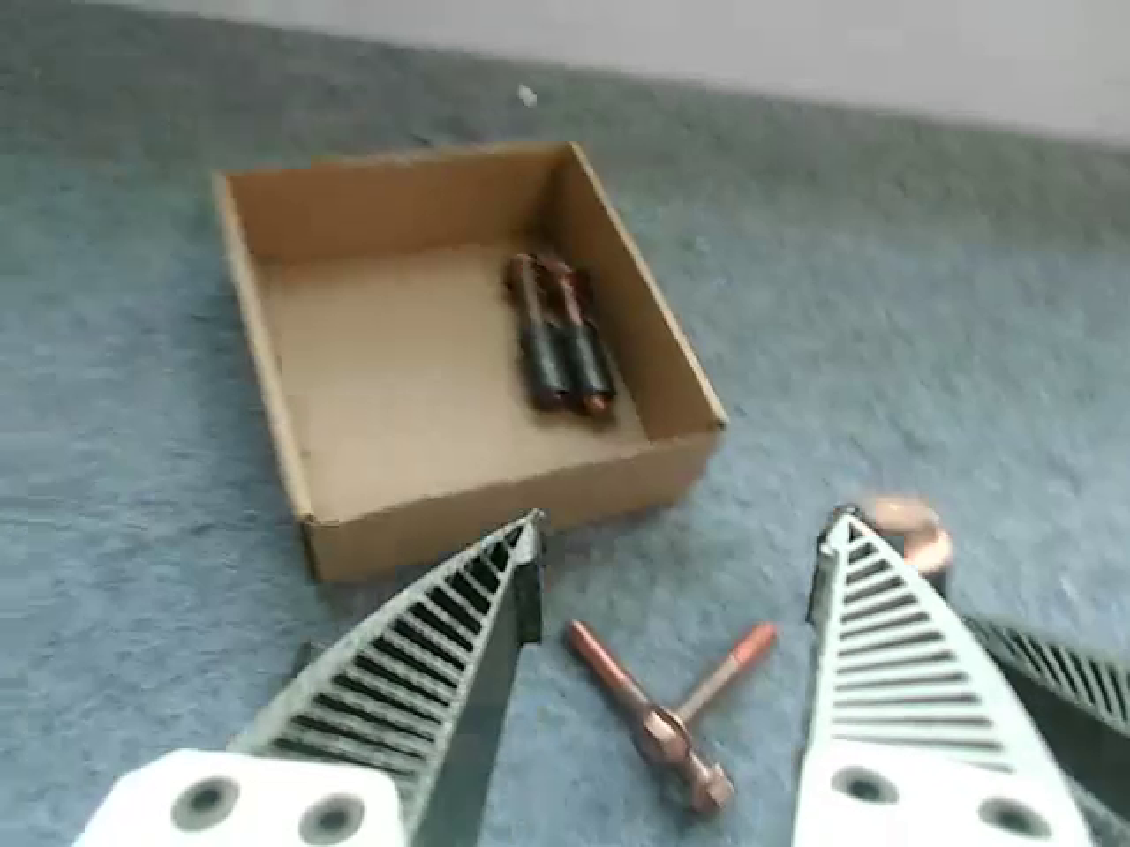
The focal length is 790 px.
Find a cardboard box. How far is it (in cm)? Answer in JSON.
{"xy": [414, 445], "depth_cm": 31.7}
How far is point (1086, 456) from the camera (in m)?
0.397
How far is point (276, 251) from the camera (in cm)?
33.6
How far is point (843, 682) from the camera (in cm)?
9.1
